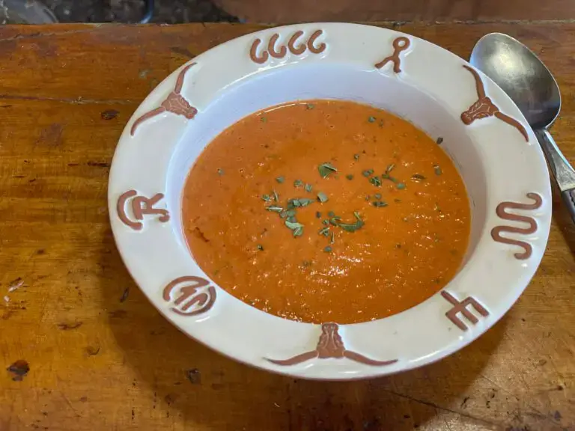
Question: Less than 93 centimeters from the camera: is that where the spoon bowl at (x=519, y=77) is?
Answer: yes

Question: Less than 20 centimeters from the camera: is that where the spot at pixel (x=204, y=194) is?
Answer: no

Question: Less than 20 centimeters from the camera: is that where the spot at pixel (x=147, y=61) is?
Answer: no

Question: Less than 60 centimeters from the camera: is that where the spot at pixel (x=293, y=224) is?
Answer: yes

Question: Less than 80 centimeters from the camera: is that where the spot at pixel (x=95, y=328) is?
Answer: yes

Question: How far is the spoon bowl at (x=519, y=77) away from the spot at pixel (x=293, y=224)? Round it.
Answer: The distance is about 0.17 meters.

